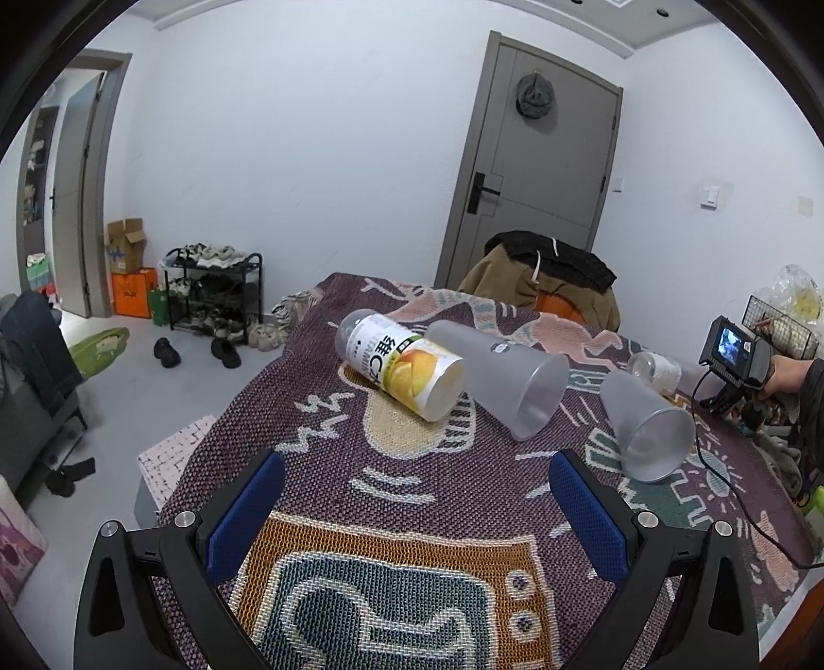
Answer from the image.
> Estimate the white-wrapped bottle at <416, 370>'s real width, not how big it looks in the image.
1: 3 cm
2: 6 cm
2
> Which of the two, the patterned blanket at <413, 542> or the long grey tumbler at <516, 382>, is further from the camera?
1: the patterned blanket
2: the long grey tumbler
2
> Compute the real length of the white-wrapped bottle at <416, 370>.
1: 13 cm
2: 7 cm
1
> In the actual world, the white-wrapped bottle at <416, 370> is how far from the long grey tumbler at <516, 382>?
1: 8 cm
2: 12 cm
1
